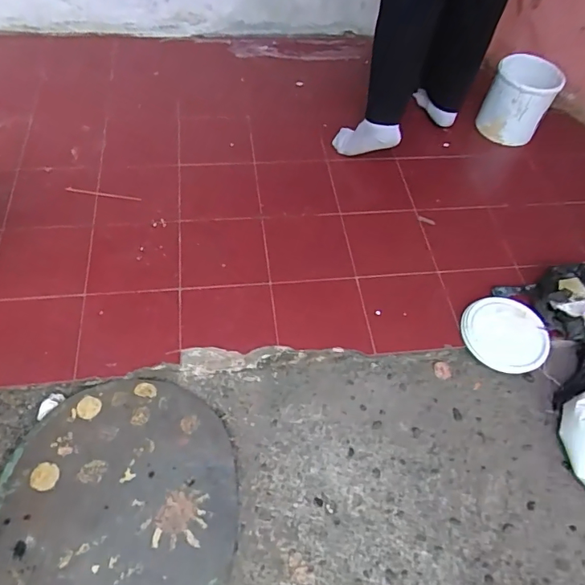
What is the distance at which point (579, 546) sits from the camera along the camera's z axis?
0.873m

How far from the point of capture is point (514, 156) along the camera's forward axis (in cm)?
146.9

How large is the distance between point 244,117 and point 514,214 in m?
0.812

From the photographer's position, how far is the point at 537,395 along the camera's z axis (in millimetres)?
1045

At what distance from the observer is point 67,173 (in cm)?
126.0

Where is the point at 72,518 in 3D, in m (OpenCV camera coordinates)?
(-0.369, 0.380, 0.820)

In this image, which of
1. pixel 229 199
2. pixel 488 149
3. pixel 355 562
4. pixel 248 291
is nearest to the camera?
pixel 355 562

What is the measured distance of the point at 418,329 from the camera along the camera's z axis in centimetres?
108.8

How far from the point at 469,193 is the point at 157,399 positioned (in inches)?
39.03

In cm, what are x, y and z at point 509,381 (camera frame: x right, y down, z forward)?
(47.0, 19.3, 106.0)

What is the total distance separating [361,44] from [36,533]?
65.04 inches

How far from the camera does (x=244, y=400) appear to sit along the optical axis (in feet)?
3.289

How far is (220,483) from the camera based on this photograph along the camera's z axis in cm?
86.7

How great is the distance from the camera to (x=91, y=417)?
92.3 cm

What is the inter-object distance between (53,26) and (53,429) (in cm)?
137.0

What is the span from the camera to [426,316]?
3.615ft

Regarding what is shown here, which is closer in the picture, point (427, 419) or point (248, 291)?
point (427, 419)

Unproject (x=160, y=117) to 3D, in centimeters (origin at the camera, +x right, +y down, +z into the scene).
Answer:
(-38.8, -51.3, 143.5)

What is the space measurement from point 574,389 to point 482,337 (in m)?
0.223

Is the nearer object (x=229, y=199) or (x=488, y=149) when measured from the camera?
(x=229, y=199)

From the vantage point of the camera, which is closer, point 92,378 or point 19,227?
point 92,378

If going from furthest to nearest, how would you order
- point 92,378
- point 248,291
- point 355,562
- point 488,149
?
point 488,149, point 248,291, point 92,378, point 355,562

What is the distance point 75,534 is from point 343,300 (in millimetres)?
682
